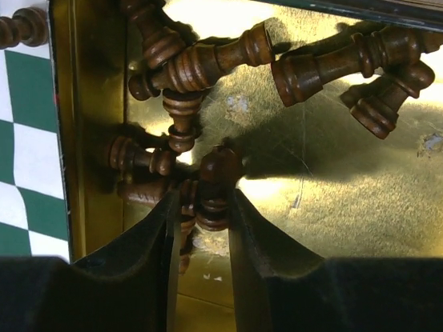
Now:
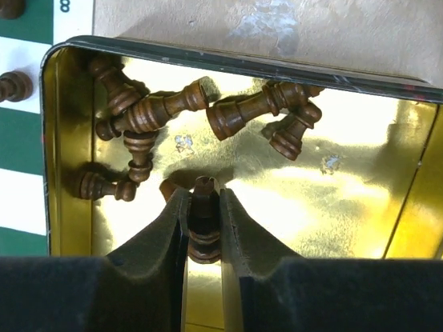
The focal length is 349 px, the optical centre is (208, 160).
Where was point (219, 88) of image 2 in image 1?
[293, 35]
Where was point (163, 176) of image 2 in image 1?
[209, 146]
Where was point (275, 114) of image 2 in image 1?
[368, 74]
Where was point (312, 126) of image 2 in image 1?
[416, 94]
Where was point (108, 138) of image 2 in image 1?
[143, 97]
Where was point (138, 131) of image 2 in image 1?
[180, 90]
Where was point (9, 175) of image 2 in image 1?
[32, 133]
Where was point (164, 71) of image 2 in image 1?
[218, 10]
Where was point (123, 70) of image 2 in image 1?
[164, 9]
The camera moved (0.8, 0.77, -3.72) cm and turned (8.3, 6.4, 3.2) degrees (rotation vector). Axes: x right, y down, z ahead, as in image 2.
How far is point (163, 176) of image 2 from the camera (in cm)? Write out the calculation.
Match in image 1: (209, 146)
Lens distortion: small
Corrected for the turn = (209, 146) rotated by (-8.3, -6.4, -3.2) degrees = (170, 198)
Parallax in y = 198 - 176 = 22 px
Pixels from centre = 198 - 160 = 38 px
Depth = (focal length * move down - pixels from centre * move ahead) / parallax = (349 * 0.77 - 38 * (-3.72)) / 22 = (268.73 - (-141.36)) / 22 = 410.09 / 22 = 18.6 cm
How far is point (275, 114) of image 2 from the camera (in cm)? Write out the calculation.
Match in image 1: (368, 74)
Lens distortion: small
Corrected for the turn = (368, 74) rotated by (-8.3, -6.4, -3.2) degrees = (316, 122)
Parallax in x = 316 - 275 = 41 px
Pixels from centre = 316 - 208 = 108 px
Depth = (focal length * move right - pixels from centre * move ahead) / parallax = (349 * 0.8 - 108 * (-3.72)) / 41 = (279.2 - (-401.76)) / 41 = 680.96 / 41 = 16.6 cm
